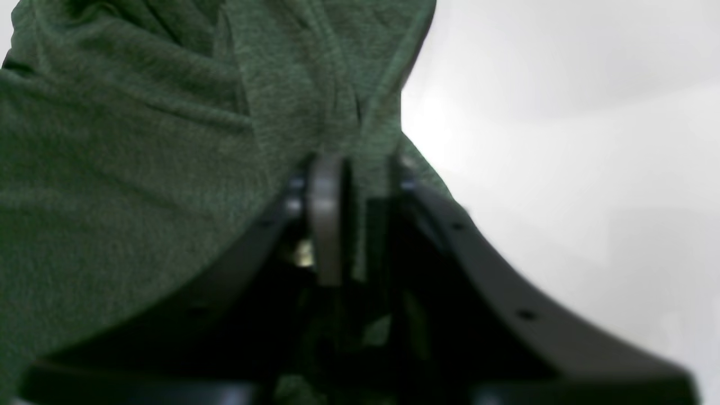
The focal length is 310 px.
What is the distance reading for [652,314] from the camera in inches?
4.67

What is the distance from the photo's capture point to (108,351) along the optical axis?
0.047 m

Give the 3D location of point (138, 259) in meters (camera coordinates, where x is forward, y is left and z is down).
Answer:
(0.133, 0.097, 0.024)

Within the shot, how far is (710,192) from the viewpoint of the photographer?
0.113m

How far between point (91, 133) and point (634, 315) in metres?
0.232

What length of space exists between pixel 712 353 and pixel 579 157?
9.3 cm

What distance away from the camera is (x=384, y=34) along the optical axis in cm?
11.6

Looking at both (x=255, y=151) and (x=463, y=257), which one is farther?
(x=255, y=151)

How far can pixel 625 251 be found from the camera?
0.388 feet

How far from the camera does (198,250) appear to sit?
129 mm

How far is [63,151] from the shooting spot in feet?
0.430

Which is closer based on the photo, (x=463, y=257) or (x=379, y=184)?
(x=463, y=257)

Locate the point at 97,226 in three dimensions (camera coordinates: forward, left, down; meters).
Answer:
(0.134, 0.115, 0.010)

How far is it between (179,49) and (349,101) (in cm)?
7.0

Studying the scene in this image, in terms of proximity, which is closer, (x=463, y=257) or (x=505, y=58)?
(x=463, y=257)

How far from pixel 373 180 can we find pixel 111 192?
0.114 metres

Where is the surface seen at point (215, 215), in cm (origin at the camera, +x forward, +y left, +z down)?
(12.6, 6.0, 0.5)

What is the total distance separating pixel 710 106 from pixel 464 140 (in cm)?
8.9

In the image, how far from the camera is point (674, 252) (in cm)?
11.6

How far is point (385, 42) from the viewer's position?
11.6 cm

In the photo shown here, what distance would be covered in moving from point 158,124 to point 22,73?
0.068 m
